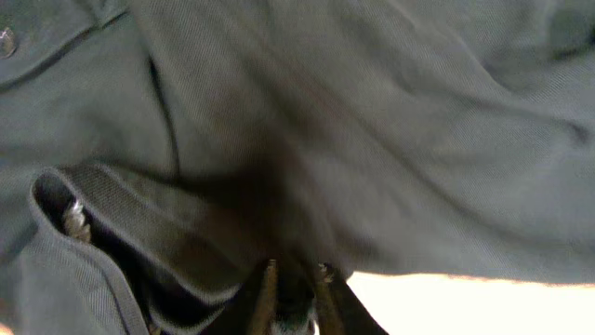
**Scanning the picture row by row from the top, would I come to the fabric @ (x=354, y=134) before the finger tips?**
Yes.

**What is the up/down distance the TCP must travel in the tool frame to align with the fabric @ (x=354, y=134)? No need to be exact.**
Should be 2 cm up.

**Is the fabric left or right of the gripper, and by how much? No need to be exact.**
3 cm right, roughly.

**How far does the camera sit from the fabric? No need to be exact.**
That's 15 cm.

